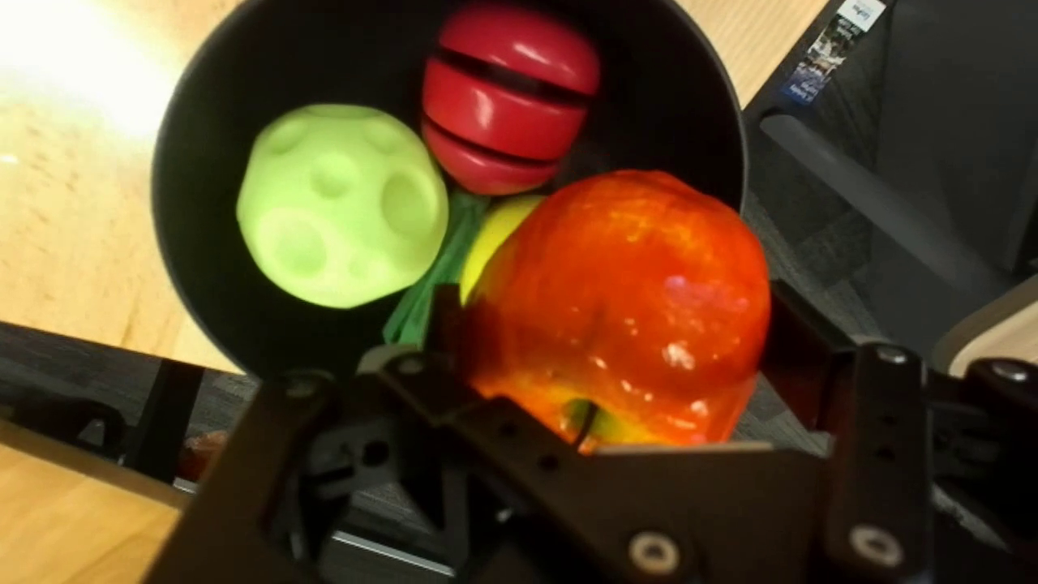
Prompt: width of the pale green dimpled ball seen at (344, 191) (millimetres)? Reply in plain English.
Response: To grasp the pale green dimpled ball seen at (344, 191), the gripper must open about 68 mm.

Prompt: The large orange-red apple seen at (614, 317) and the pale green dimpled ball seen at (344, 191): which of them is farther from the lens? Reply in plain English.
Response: When the large orange-red apple seen at (614, 317) and the pale green dimpled ball seen at (344, 191) are compared by camera distance, the farther is the pale green dimpled ball.

